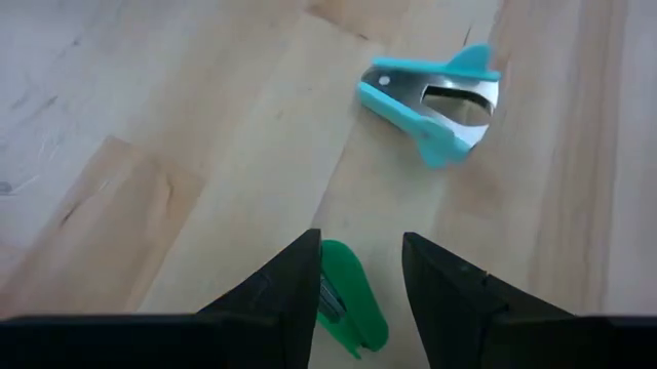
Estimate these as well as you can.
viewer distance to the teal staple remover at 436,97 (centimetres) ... 16.7
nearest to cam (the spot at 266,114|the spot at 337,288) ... spot at 337,288
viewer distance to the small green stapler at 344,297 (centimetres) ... 13.2
